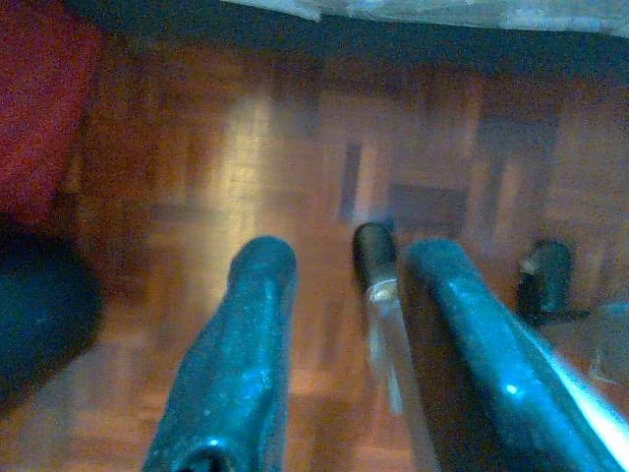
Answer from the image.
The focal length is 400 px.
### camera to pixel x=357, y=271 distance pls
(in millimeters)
about 644 mm

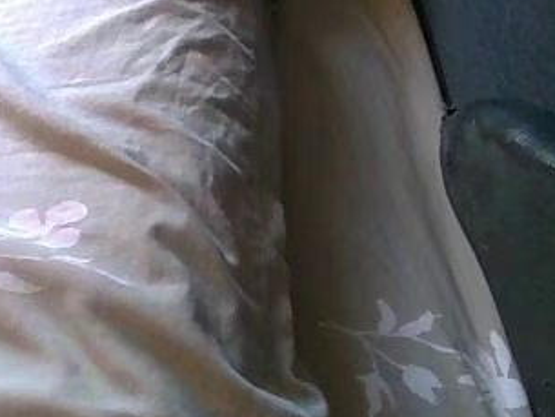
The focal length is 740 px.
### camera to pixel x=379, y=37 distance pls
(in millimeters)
about 645 mm

